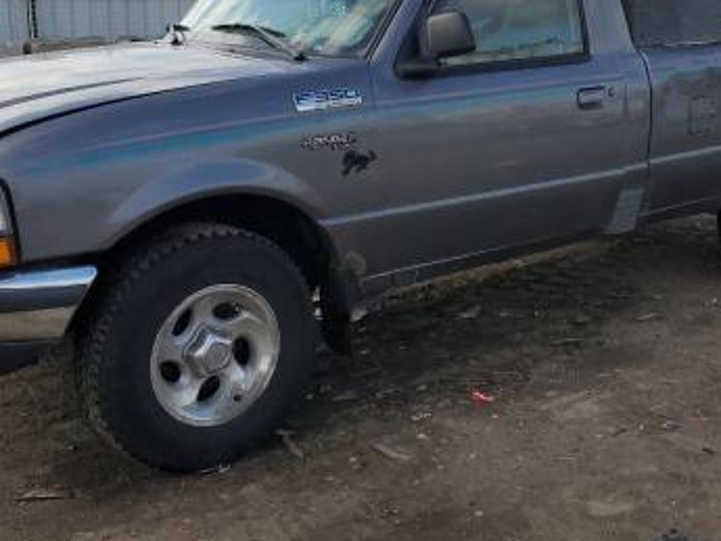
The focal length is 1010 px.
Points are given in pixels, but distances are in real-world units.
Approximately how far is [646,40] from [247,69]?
2.07m

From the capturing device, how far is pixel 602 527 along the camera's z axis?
3.31m

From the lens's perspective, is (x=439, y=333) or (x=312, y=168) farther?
(x=439, y=333)

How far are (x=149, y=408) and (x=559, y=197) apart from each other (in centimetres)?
204

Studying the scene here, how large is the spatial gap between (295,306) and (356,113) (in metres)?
0.75

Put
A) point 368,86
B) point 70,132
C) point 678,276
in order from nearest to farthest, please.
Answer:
point 70,132, point 368,86, point 678,276

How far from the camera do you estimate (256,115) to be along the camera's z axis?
11.5 feet

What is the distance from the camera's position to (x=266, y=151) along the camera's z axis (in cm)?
353

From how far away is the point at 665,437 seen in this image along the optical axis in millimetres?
3923

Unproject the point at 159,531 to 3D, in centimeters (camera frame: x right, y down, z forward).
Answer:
(-64, 83, 331)

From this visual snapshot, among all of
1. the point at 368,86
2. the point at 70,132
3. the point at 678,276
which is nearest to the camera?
the point at 70,132

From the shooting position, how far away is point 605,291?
566 cm

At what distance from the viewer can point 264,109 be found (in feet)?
11.6

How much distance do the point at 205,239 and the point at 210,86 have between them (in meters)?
0.53

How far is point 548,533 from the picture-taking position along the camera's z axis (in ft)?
10.7

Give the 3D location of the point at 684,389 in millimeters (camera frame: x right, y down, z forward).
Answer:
(1383, 504, 4365)

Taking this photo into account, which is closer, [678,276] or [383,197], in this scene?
[383,197]

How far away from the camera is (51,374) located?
14.9 feet

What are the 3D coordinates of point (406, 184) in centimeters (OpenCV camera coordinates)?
(18, -34, 394)

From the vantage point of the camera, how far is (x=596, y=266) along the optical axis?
612cm

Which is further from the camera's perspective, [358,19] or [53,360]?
[53,360]

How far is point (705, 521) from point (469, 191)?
1.54m

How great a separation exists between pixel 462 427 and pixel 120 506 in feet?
4.36
